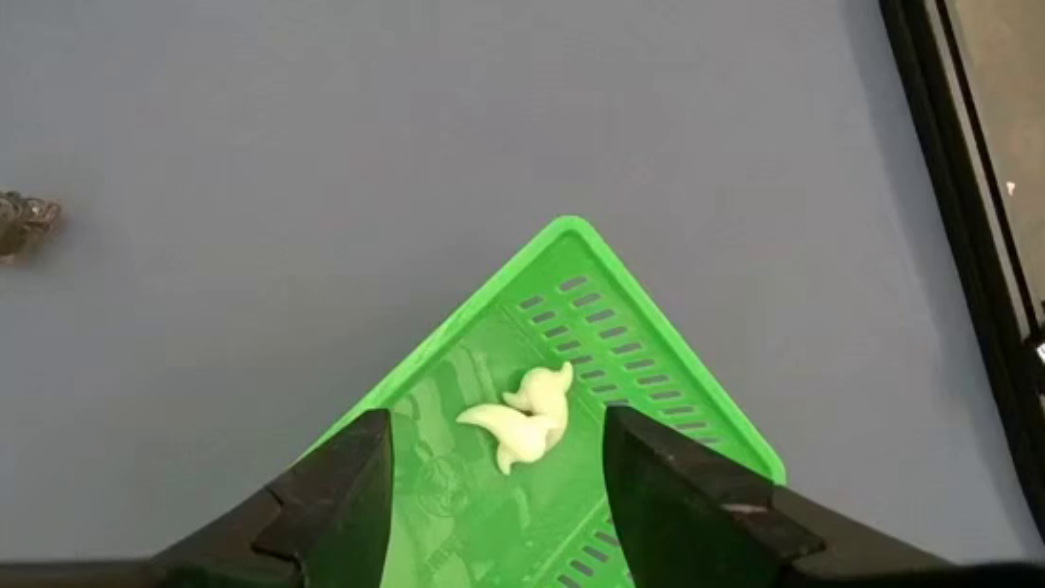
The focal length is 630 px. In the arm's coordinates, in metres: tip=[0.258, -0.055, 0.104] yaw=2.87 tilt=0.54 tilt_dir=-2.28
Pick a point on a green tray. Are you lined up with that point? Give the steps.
Green tray: at (483, 543)
Spot straight below the gripper: (390, 439)
Error right in the image: about 0.034 m
Error up in the image: about -0.036 m
Image right, in the arm's axes = (cos(yaw), sin(yaw)) = (cos(2.87), sin(2.87)) = (-0.963, 0.268)
Image up, in the arm's axes = (-sin(yaw), cos(yaw)) = (-0.268, -0.963)
Move = error right * image right + error up * image up = 0.034 * (-0.963, 0.268) + (-0.036) * (-0.268, -0.963) = (-0.023, 0.044) m
Target = tip + move = (0.258, -0.055) + (-0.023, 0.044) = (0.235, -0.011) m
Length of the move = sqrt((-0.023)^2 + 0.044^2) = 0.050 m
Lined up (within 0.02 m)? 0.050 >= 0.02, so no
